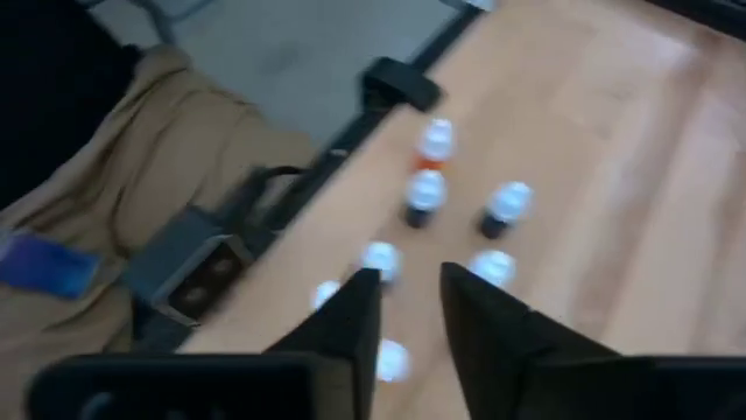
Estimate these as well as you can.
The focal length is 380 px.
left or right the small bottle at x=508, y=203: Right.
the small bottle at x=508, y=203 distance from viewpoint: 19.9 cm.
